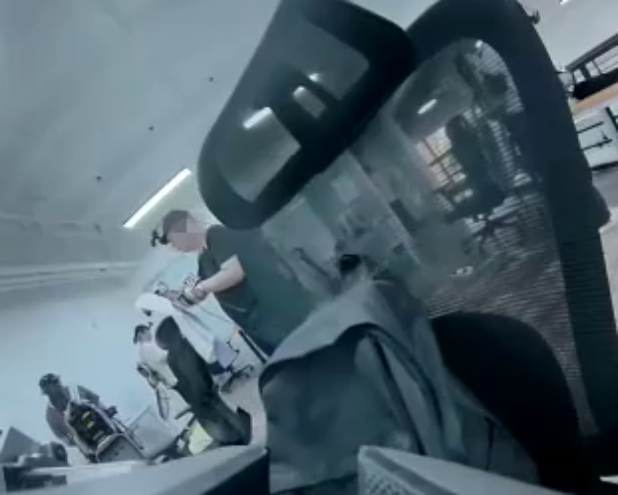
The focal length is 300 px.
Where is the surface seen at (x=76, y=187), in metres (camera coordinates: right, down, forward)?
(-3.289, -0.967, 3.773)

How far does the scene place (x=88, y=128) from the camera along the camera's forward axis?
318.1 centimetres

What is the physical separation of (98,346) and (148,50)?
12.201 feet

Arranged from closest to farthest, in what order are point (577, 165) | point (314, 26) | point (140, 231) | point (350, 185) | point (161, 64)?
point (577, 165) → point (314, 26) → point (350, 185) → point (161, 64) → point (140, 231)

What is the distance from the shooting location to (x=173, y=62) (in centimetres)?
335.3

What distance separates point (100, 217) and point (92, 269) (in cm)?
108.7

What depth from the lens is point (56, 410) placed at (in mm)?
1923

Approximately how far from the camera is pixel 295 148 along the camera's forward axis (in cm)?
36.8

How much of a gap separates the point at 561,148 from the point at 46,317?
4615 millimetres

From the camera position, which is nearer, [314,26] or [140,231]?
[314,26]

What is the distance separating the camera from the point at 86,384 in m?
2.943

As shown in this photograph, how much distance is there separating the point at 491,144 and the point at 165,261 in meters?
5.590

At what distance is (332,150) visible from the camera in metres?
0.351

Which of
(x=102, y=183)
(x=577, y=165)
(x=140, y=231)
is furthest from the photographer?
(x=140, y=231)

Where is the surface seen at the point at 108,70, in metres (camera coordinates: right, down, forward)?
(-2.103, -1.955, 2.762)

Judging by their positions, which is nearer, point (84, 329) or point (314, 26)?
point (314, 26)

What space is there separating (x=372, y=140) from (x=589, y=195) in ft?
0.663

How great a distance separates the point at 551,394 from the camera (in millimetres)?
214

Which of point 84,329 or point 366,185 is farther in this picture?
point 84,329

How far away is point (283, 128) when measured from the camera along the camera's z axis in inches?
14.19

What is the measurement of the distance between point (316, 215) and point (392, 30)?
0.222 meters

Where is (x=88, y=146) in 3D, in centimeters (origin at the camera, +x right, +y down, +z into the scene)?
(-278.8, -139.1, 340.2)

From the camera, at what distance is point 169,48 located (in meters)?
3.127
